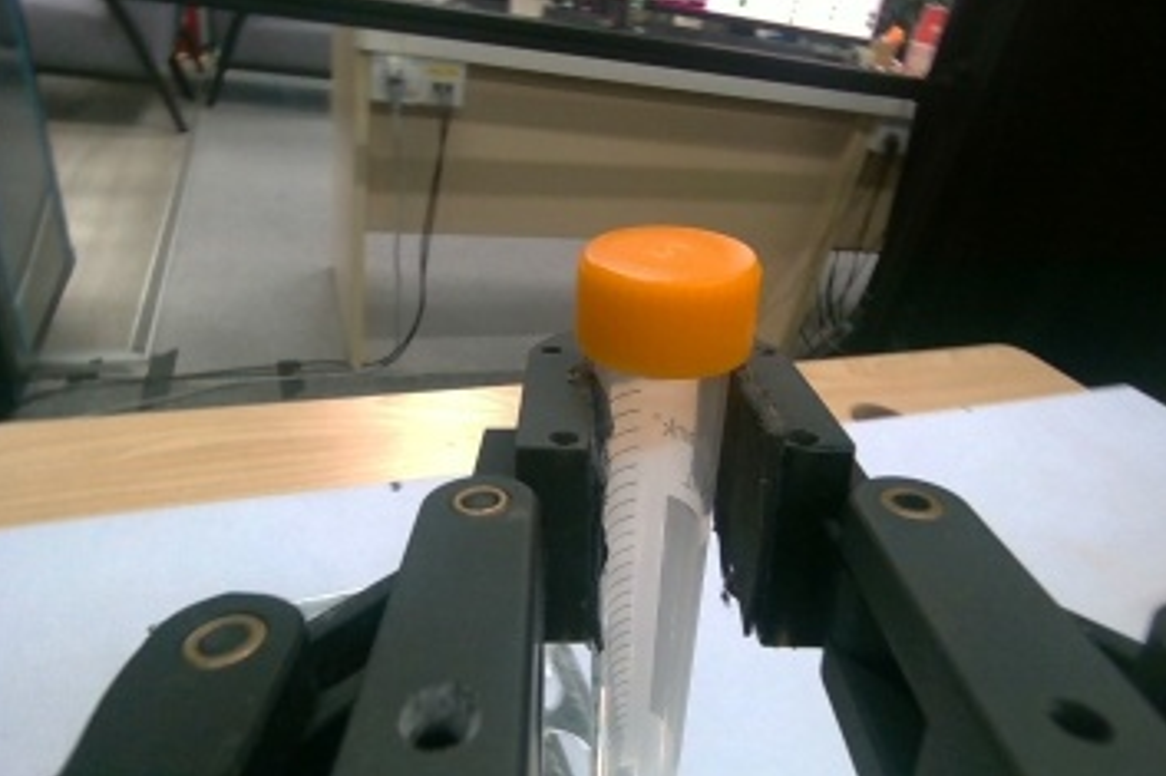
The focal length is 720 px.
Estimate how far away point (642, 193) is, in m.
1.640
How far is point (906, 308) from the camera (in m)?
1.472
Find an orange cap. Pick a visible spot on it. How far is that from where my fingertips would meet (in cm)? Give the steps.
Where the fingertips would meet: pixel (641, 395), depth ≈ 11.2 cm
Orange cap: pixel (668, 275), depth ≈ 8.4 cm
Forward = object depth - fingertip depth = 8.4 - 11.2 = -2.8 cm
Right of the fingertips ≈ 0.1 cm
Down from the fingertips ≈ -1.4 cm
Straight-line distance = √(forward² + right² + down²) = √((-2.8)² + 0.1² + (-1.4)²) = 3.1 cm
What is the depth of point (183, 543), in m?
0.292
